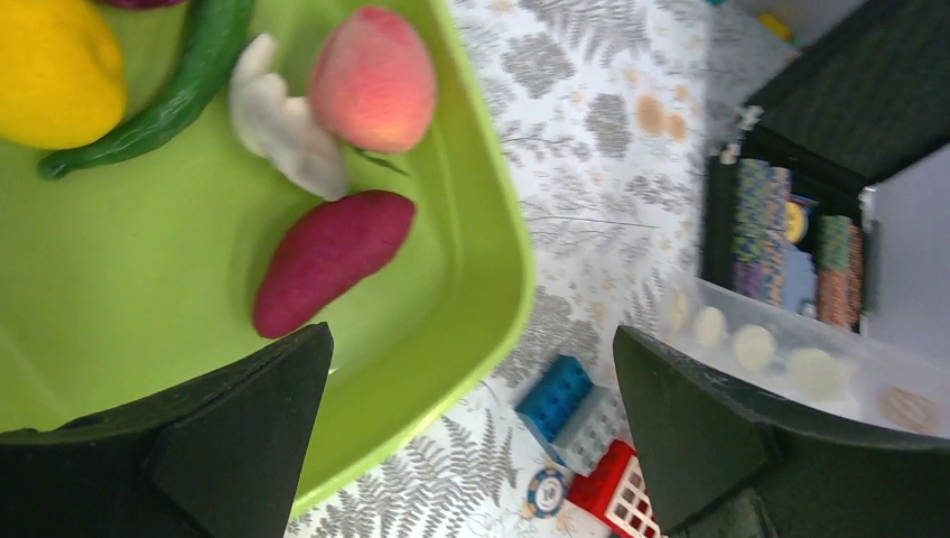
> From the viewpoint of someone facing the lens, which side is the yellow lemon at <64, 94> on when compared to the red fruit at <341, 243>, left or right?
Right
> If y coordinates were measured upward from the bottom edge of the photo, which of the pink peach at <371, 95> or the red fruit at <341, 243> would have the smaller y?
The red fruit
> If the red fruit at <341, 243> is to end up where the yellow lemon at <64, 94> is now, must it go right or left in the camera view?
Left
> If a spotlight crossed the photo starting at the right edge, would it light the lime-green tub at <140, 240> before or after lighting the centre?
After
